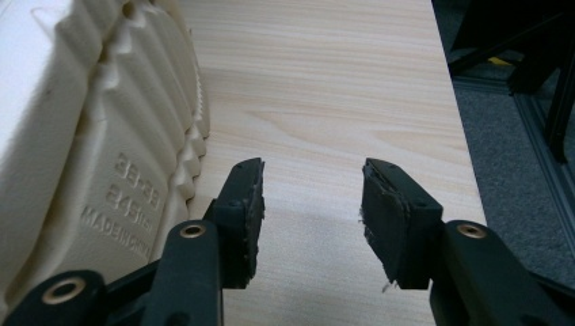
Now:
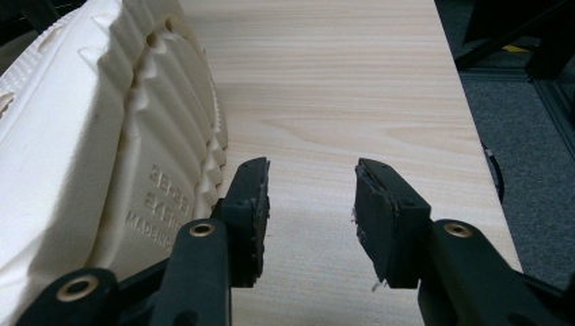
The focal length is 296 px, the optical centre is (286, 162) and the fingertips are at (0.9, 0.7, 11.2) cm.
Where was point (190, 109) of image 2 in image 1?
[169, 93]
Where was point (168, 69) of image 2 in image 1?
[146, 46]
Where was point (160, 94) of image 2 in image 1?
[135, 73]
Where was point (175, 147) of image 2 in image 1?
[148, 134]
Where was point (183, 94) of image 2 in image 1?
[162, 75]
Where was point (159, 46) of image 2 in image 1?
[137, 19]
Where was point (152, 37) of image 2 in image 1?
[129, 7]
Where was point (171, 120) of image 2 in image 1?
[146, 103]
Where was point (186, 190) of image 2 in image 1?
[158, 183]
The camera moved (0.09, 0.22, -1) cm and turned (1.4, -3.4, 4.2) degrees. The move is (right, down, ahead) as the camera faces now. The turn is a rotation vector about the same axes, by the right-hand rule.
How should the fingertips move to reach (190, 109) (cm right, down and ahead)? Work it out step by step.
Same point in image 1: (169, 93)
Lens distortion: small
With the camera's turn undone = (169, 93) rotated by (-1.4, 3.4, -4.2) degrees = (185, 110)
Parallax in x = 185 - 190 = -5 px, too small to triangulate
Depth by eye ≈ 14.7 cm
Right of the camera = (x - centre x) · depth / focal length = (190 - 286) · 14.7 / 296 = -4.8 cm
Down from the camera = (y - centre y) · depth / focal length = (109 - 162) · 14.7 / 296 = -2.6 cm
From the fingertips = (right, down, depth) - fingertips = (-4.8, -2.6, 14.7) - (0.9, 0.7, 11.2) = (-5.7, -3.3, 3.5) cm
Between the fingers? no
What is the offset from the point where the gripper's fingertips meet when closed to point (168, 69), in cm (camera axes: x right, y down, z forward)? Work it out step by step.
Same point in image 1: (146, 46)
Lens distortion: small
With the camera's turn undone = (146, 46) rotated by (-1.4, 3.4, -4.2) degrees = (161, 67)
Parallax in x = 161 - 168 = -7 px, too small to triangulate
Depth by eye ≈ 12.9 cm
Right of the camera = (x - centre x) · depth / focal length = (168 - 286) · 12.9 / 296 = -5.1 cm
Down from the camera = (y - centre y) · depth / focal length = (69 - 162) · 12.9 / 296 = -4.1 cm
From the fingertips = (right, down, depth) - fingertips = (-5.1, -4.1, 12.9) - (0.9, 0.7, 11.2) = (-6.0, -4.8, 1.7) cm
Between the fingers? no
